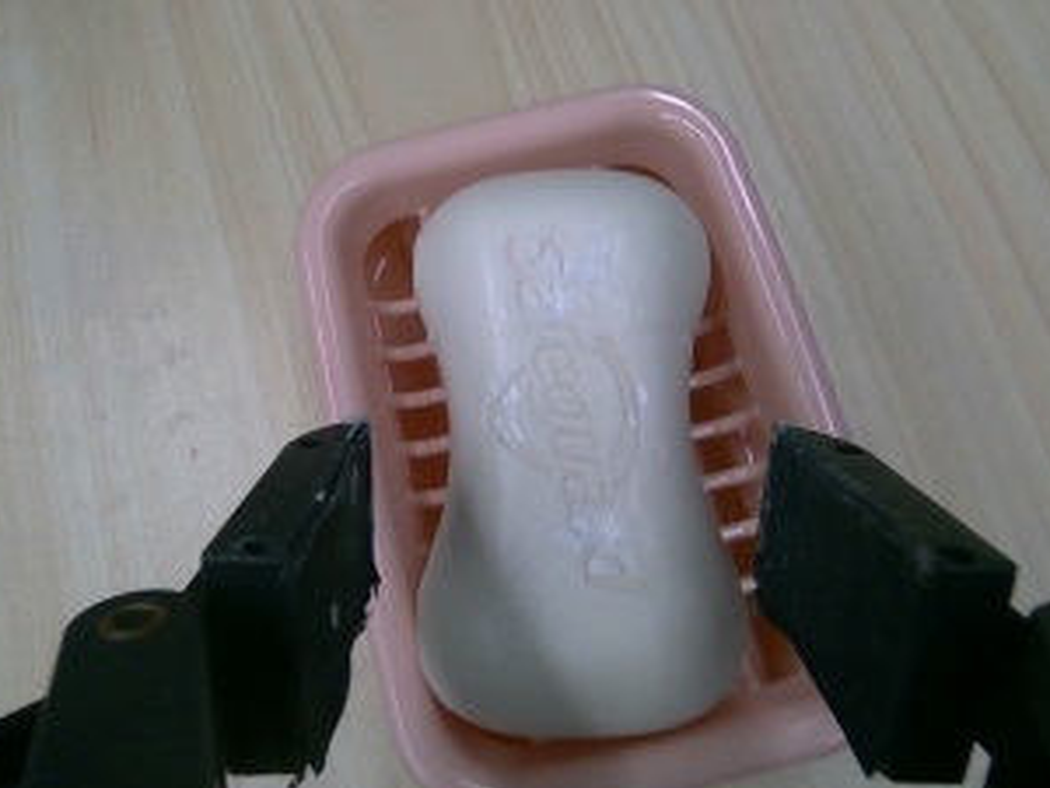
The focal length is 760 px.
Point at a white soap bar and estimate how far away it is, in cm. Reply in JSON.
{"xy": [579, 604], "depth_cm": 10.9}
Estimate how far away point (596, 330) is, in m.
0.118
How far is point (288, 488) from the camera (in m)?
0.081
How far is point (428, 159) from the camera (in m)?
0.143
